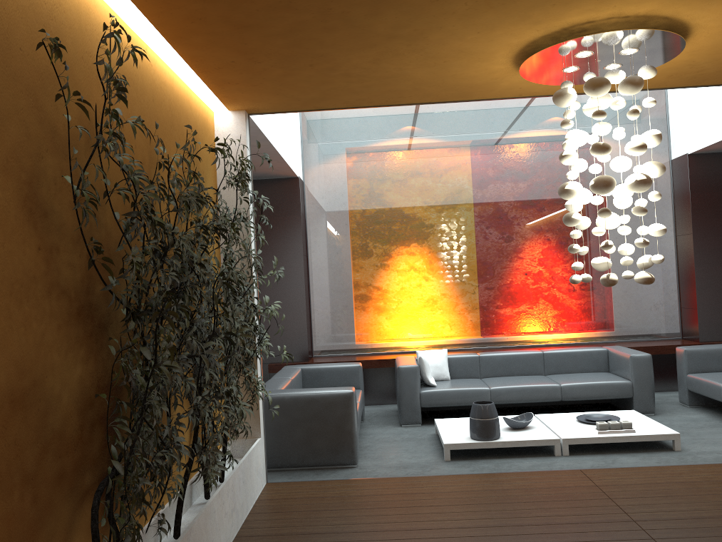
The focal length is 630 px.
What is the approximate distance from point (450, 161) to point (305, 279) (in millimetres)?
2544

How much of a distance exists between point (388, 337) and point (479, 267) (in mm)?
1561

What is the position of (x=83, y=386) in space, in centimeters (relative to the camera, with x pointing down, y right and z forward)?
(48, -116, 264)

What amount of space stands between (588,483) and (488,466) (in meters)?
0.85

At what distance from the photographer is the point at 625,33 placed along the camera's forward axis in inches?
143

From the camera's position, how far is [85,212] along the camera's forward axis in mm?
2398

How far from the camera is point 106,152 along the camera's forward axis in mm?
2462

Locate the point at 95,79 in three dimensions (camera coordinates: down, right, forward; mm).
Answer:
(-881, -1224, 2910)

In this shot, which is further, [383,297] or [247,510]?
[383,297]

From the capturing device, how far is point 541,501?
14.2ft

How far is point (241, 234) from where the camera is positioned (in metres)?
5.01

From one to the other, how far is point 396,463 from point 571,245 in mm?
2576

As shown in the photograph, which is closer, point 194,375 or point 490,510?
point 194,375

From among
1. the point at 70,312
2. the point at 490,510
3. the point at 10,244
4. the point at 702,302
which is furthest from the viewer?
the point at 702,302

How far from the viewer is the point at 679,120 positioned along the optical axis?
825cm

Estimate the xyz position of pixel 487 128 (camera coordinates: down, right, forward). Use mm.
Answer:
(-1949, 1721, 8625)

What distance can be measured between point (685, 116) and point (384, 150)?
3.88 metres

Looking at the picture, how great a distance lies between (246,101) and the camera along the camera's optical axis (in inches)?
190

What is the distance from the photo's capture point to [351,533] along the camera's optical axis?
13.0 feet

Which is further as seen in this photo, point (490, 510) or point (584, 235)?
point (584, 235)

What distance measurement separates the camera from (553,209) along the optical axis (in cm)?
857

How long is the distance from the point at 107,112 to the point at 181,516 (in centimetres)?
211

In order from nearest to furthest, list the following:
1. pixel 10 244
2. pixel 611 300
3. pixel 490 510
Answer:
pixel 10 244 < pixel 490 510 < pixel 611 300
